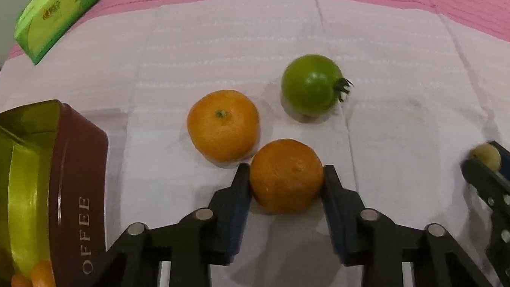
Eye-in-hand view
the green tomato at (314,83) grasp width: 3 centimetres
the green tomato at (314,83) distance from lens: 12 centimetres
